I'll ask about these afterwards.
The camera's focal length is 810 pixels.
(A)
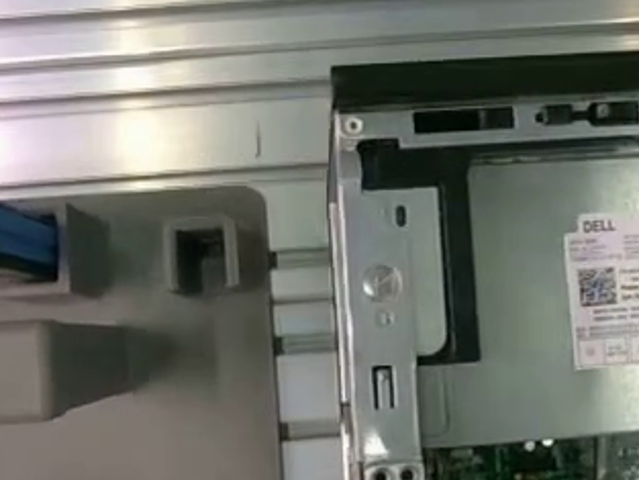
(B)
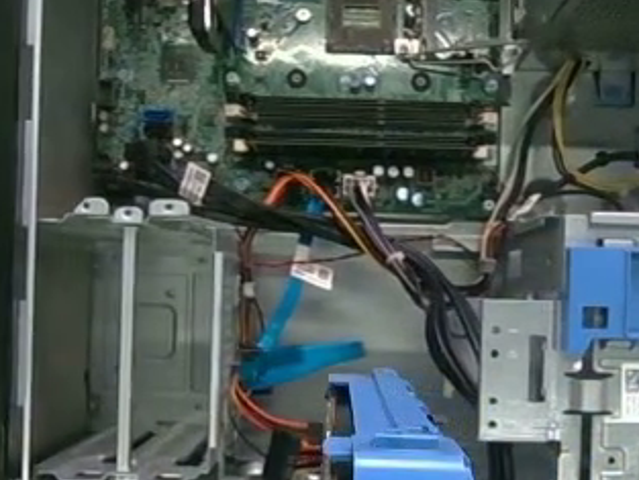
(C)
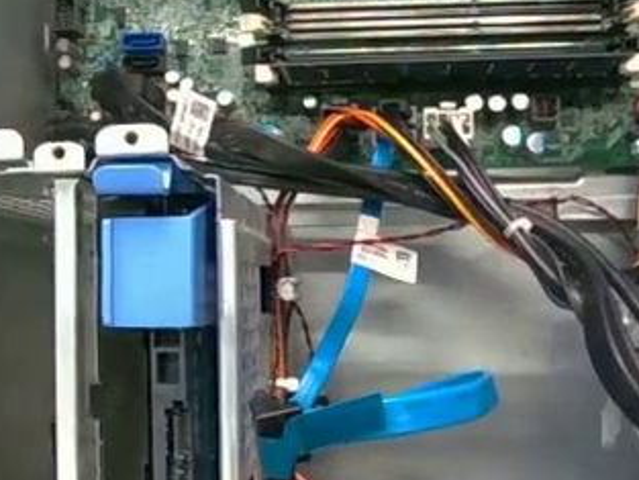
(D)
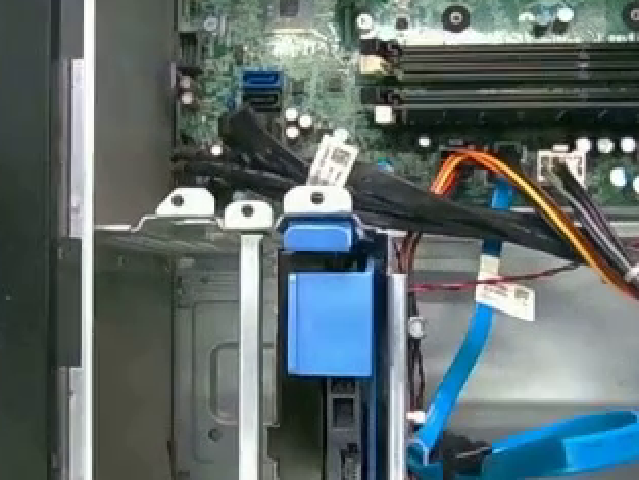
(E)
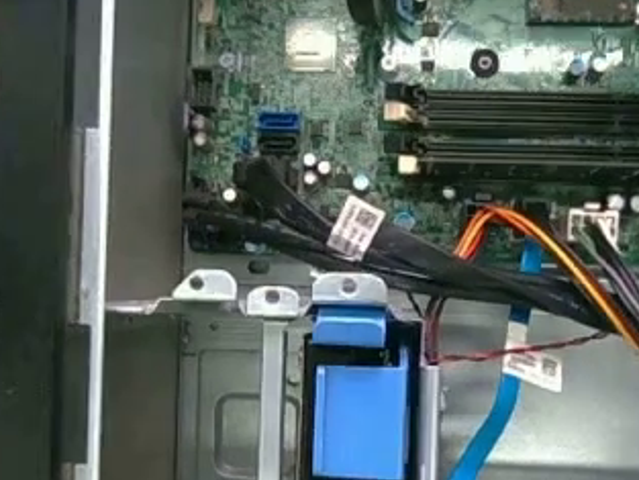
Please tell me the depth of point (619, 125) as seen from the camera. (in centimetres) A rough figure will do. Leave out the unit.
32
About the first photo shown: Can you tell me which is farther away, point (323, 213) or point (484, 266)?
point (323, 213)
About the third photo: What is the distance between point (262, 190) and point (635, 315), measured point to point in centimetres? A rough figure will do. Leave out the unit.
13
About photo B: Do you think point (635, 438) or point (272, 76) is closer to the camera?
point (635, 438)
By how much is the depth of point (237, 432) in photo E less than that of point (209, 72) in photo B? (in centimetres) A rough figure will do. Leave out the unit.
16
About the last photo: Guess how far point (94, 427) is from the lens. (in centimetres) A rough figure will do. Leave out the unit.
18
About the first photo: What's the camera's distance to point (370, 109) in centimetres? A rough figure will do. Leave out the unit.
22
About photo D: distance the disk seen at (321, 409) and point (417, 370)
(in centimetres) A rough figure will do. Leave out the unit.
9
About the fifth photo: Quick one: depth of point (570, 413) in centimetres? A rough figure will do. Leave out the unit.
33
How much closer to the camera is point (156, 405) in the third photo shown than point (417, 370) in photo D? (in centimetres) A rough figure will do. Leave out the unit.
10
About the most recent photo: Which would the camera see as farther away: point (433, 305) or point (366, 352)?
point (433, 305)
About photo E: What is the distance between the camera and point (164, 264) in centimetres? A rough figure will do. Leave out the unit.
30
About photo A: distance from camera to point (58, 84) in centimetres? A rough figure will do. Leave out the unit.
39
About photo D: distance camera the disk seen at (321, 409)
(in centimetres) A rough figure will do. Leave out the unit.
21
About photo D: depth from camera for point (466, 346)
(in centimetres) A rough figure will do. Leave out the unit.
29
